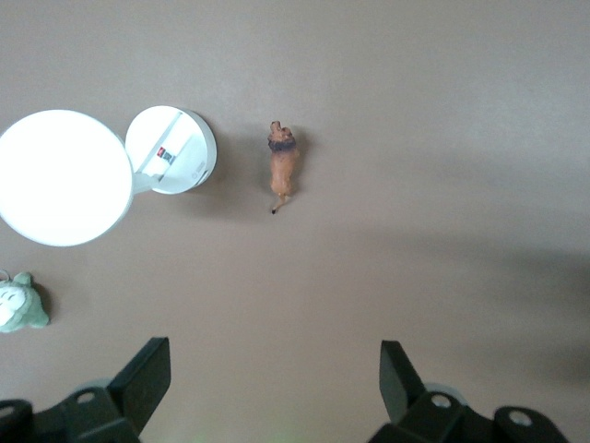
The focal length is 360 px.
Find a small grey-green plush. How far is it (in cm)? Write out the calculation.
Position in the image: (20, 305)
Edges: (17, 274), (25, 327)
Size in pixels = √((25 - 17)² + (327 - 274)²) = 54 px
Actual size ≈ 9.0 cm
Distance = focal length × actual size / size in pixels = 360 × 9.0 / 54 = 60.0 cm
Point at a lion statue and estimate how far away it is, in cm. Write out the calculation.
Position in the image: (283, 166)
Edges: (270, 167), (295, 166)
Size in pixels = √((295 - 270)² + (167 - 166)²) = 25 px
Actual size ≈ 3.3 cm
Distance = focal length × actual size / size in pixels = 360 × 3.3 / 25 = 47.5 cm
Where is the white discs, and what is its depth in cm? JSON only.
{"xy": [171, 150], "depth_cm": 48.2}
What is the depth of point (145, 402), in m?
0.127
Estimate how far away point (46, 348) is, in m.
0.644
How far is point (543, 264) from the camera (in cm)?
48.9
